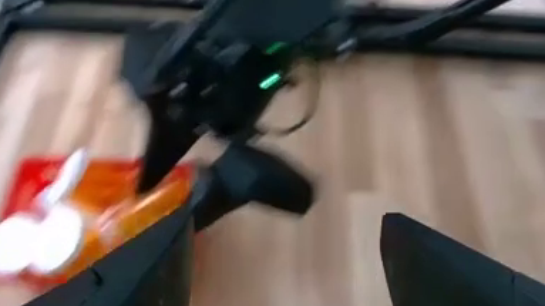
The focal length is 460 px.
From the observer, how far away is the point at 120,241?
34.5 cm

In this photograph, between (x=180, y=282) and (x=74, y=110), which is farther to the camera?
(x=74, y=110)

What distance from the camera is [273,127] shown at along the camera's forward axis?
511mm

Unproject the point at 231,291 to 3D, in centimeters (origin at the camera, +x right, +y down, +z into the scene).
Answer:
(-3.7, 12.1, 40.3)

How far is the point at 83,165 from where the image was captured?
0.388 metres

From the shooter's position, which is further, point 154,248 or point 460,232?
point 460,232

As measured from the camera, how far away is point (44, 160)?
0.396m

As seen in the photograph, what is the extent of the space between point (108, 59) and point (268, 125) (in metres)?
0.214

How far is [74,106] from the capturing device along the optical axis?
1.661 feet

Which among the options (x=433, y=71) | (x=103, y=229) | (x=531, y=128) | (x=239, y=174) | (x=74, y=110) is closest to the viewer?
(x=239, y=174)

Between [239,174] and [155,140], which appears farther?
[155,140]

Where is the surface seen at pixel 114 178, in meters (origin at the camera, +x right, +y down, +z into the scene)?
(-0.142, 0.023, 0.406)

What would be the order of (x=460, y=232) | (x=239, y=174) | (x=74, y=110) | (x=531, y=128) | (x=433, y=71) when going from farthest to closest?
(x=433, y=71) > (x=531, y=128) > (x=74, y=110) > (x=460, y=232) > (x=239, y=174)

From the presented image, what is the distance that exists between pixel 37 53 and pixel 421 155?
0.465 meters

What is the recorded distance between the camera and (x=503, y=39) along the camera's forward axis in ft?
1.985

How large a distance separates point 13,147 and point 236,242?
0.843 feet

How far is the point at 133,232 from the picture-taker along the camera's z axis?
1.139ft

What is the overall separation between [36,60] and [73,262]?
1.045ft

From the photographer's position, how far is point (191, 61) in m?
0.270

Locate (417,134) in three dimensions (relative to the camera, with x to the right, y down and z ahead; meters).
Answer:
(0.161, -0.020, 0.520)

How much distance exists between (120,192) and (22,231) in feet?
0.281

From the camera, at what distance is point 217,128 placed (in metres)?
0.306

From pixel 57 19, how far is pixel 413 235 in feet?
1.910
